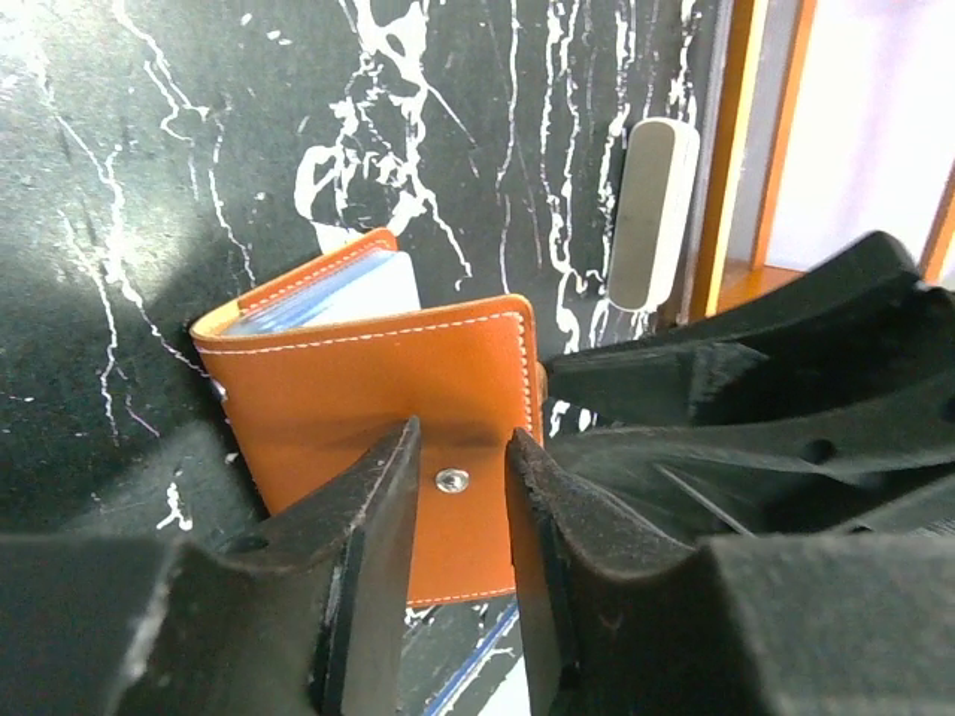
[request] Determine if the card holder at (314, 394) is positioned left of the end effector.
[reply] Yes.
